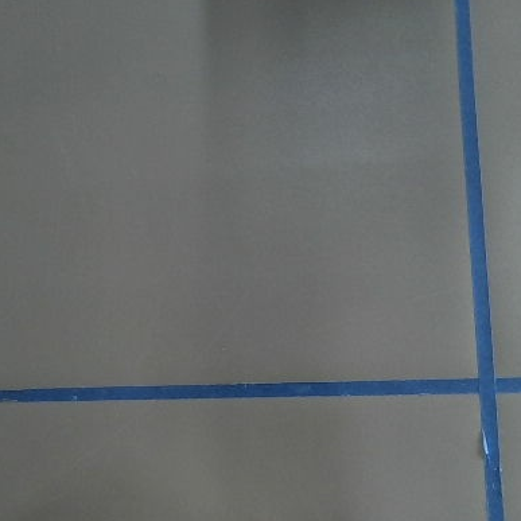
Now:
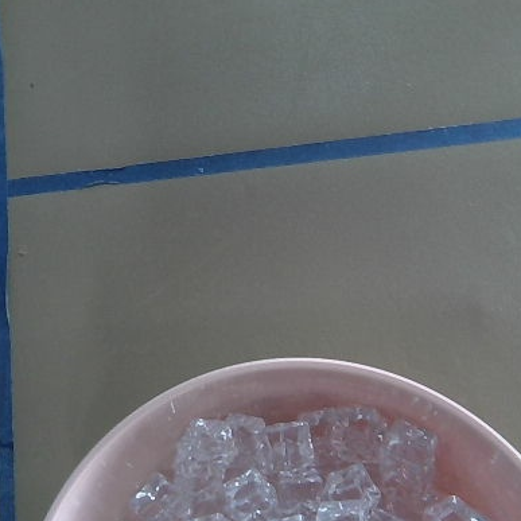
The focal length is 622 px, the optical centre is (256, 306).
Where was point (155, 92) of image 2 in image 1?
[48, 336]
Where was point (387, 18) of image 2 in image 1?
[212, 296]
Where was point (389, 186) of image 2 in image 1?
[203, 423]
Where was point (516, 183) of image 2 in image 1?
[290, 431]
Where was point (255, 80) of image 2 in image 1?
[117, 334]
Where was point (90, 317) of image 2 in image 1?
out of view
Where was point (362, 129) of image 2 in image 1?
[188, 379]
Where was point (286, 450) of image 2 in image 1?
out of view
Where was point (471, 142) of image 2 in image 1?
[263, 396]
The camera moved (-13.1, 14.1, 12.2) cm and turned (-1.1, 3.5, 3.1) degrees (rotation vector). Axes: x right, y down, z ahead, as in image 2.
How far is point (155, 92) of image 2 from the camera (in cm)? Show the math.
In image 1: (48, 336)
Lens distortion: small
With the camera's turn undone = (48, 336) rotated by (1.1, -3.5, -3.1) degrees = (7, 337)
Shift in y = 337 - 92 = 245 px
Pixels from centre = 337 - 306 = 31 px
Depth = (focal length * move down - pixels from centre * move ahead) / shift = (622 * 14.1 - 31 * 12.2) / 245 = (8770.2 - 378.2) / 245 = 8392 / 245 = 34.3 cm
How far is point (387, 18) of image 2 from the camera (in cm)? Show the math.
In image 1: (212, 296)
Lens distortion: small
With the camera's turn undone = (212, 296) rotated by (1.1, -3.5, -3.1) degrees = (173, 287)
Shift in y = 287 - 18 = 269 px
Pixels from centre = 287 - 306 = -19 px
Depth = (focal length * move down - pixels from centre * move ahead) / shift = (622 * 14.1 - (-19) * 12.2) / 269 = (8770.2 - (-231.8)) / 269 = 9002 / 269 = 33.5 cm
